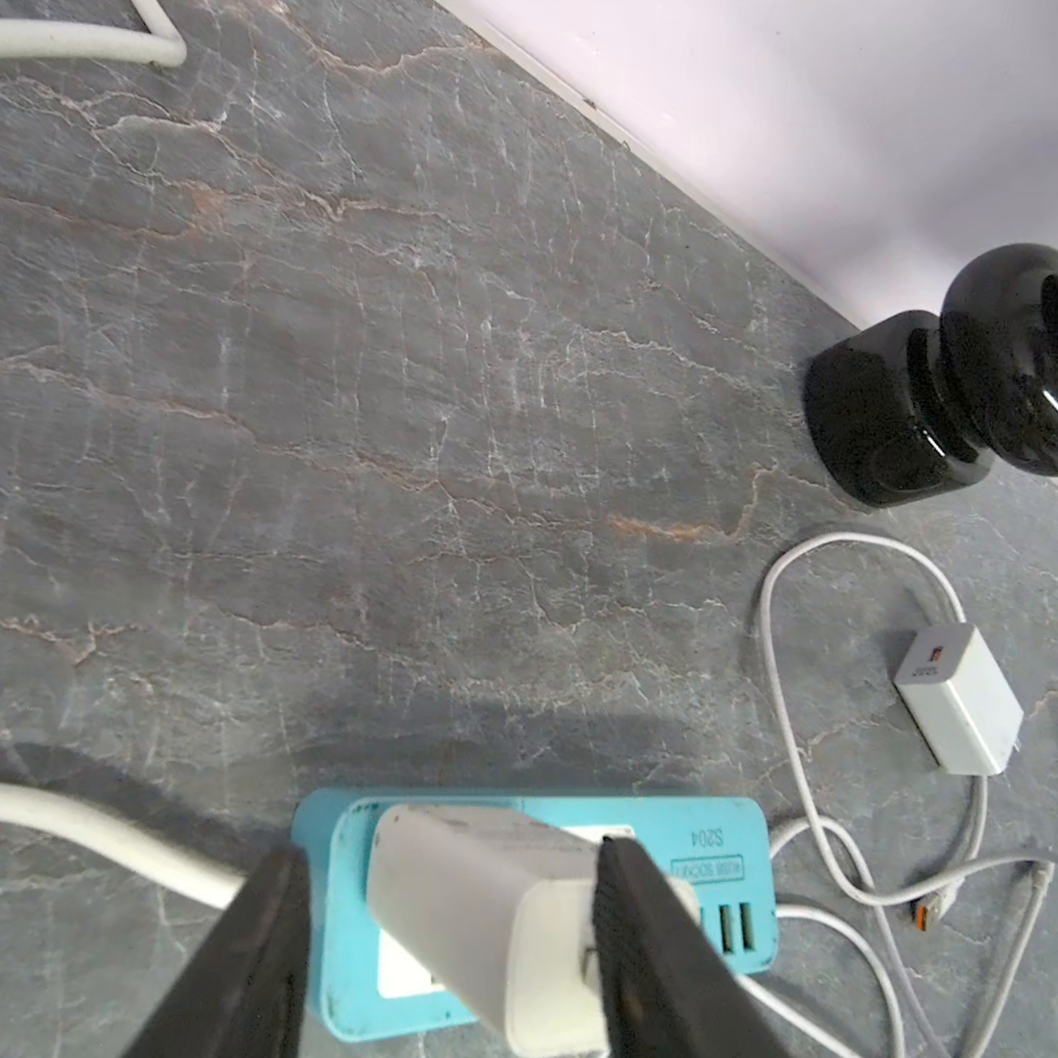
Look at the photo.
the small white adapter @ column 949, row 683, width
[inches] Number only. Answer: 2
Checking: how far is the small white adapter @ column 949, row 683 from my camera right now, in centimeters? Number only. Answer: 32
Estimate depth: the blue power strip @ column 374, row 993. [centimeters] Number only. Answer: 16
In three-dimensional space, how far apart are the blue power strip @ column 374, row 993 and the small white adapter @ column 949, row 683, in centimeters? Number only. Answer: 31
